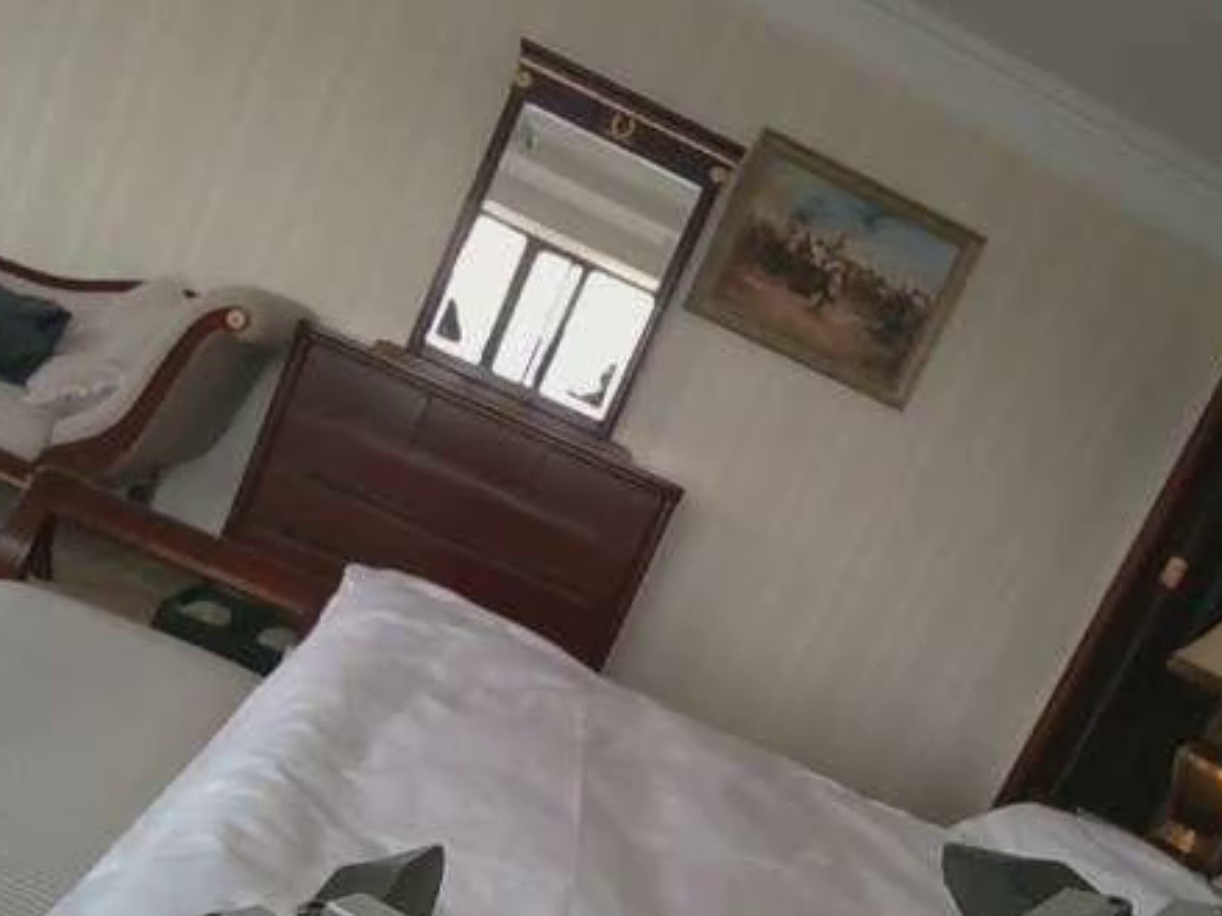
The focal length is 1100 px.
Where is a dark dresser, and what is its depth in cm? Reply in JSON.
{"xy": [393, 463], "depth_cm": 307.4}
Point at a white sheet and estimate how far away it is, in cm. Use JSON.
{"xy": [611, 831], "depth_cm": 109.7}
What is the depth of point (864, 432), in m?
3.644
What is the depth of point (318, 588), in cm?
168.0
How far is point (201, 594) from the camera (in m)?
3.119
